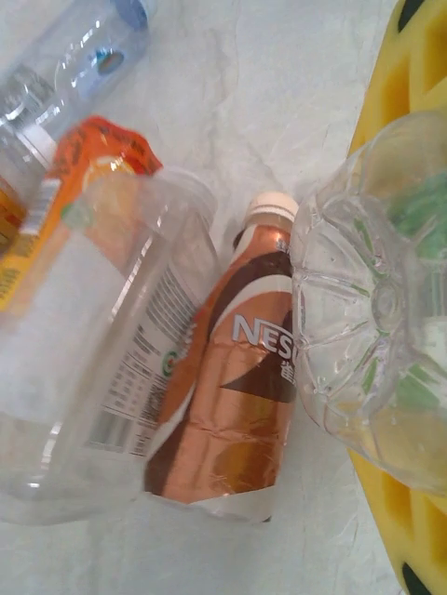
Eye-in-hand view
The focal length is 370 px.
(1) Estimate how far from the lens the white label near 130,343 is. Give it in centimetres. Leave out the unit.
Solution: 14.3
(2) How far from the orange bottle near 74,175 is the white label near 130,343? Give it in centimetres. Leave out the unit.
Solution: 10.7
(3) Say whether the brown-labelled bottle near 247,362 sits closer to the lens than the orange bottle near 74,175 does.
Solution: yes
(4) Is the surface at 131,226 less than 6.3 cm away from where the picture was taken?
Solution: no
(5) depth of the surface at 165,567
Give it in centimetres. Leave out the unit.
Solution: 17.5
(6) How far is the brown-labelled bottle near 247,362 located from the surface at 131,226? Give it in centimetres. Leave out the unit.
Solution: 7.4
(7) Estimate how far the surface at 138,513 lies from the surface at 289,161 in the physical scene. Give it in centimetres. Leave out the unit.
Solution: 23.2
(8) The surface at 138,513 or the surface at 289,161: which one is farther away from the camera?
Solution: surface at 289,161
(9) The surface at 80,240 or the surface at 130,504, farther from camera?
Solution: surface at 130,504
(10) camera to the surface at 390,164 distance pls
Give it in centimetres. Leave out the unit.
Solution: 6.6
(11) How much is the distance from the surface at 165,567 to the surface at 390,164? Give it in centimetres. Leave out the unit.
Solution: 19.7
